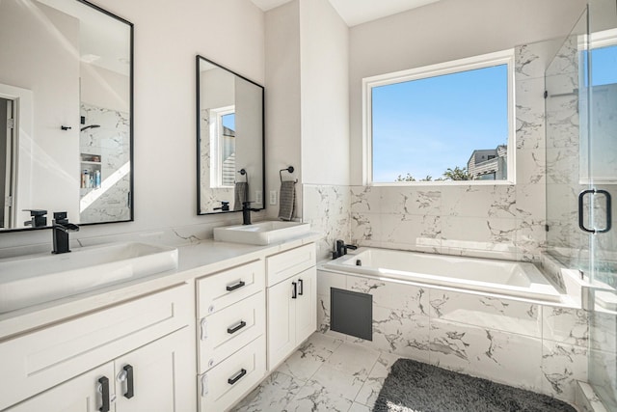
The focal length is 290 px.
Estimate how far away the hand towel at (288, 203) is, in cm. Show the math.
Edges: (289, 180), (286, 220)
True span ≈ 33.8 cm
Span in pixels = √((289 − 286)² + (220 − 180)²) = 40 px
Depth = focal length × true span / span in pixels = 290 × 33.8 / 40 = 245.1 cm
